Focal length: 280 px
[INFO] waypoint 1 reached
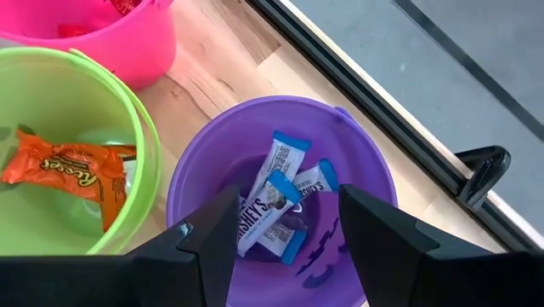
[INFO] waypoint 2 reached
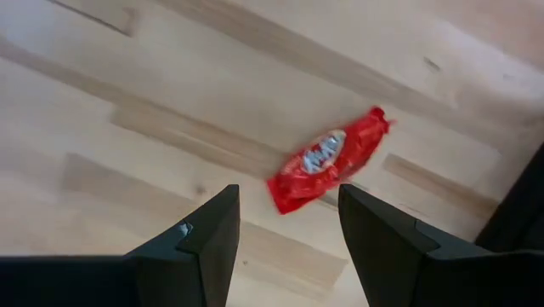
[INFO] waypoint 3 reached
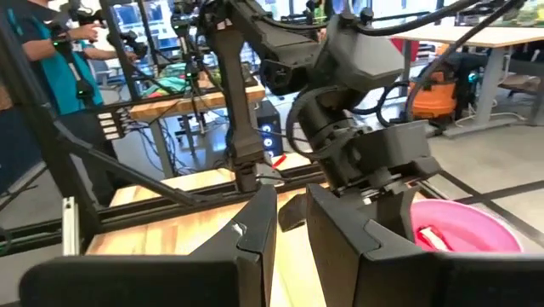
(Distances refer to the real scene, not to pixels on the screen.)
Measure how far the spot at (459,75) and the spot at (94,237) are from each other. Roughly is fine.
~339 cm.
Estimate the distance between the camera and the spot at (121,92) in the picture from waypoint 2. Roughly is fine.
~18 cm.
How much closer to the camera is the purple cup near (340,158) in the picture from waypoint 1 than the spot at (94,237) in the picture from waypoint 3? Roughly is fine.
38 cm.
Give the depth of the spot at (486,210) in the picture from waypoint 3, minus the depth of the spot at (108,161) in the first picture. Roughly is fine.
149 cm.
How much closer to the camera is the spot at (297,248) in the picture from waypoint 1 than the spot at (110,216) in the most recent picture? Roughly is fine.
38 cm.
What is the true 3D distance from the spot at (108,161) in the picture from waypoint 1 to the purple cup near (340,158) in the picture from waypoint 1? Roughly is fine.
~20 cm.
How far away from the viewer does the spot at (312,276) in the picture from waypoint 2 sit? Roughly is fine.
~22 cm.
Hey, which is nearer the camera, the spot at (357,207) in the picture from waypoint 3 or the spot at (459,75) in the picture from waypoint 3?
The spot at (357,207) in the picture from waypoint 3.
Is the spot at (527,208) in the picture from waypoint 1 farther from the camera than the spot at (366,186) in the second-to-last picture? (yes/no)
Yes.
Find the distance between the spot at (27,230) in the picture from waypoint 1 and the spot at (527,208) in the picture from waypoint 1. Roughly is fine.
~173 cm.
